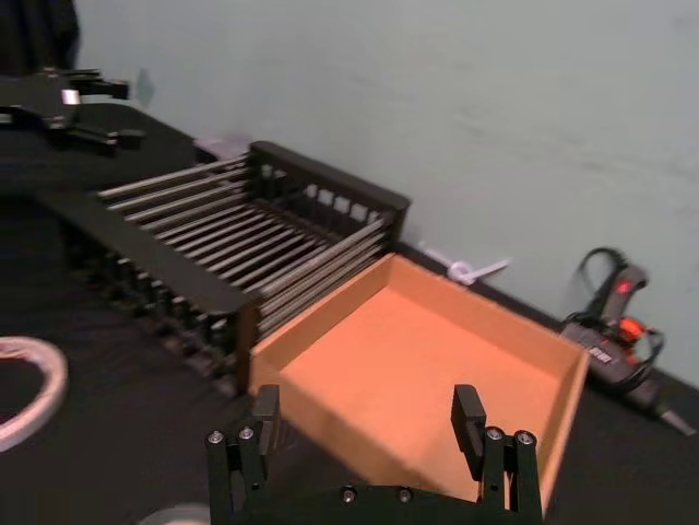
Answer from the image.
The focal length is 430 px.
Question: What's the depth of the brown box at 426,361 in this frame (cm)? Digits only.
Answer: 37.5

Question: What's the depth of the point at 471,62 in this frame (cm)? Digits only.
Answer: 43.3

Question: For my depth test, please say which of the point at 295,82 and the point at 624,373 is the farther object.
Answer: point at 295,82

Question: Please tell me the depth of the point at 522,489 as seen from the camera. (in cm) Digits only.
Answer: 13.9

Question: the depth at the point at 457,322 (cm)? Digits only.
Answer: 42.4

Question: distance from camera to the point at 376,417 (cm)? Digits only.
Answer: 31.7

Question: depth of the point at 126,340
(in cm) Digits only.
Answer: 33.8

